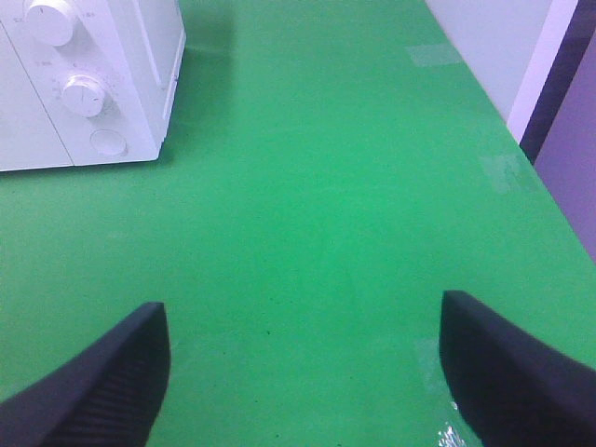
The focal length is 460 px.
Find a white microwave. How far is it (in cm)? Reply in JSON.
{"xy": [89, 67], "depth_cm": 42.9}
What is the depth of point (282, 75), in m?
0.653
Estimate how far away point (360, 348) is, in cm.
38.1
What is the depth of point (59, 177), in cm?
52.5
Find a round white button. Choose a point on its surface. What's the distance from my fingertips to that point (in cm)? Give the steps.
Where the fingertips would meet: at (299, 326), depth ≈ 12.0 cm
Round white button: at (50, 19), depth ≈ 38.0 cm
Ahead = object depth − fingertip depth = 38.0 − 12.0 = 26.0 cm
Right of the fingertips ≈ -20.0 cm
Down from the fingertips ≈ -18.2 cm
Straight-line distance = √(ahead² + right² + down²) = √(26.0² + (-20.0)² + (-18.2)²) = 37.5 cm
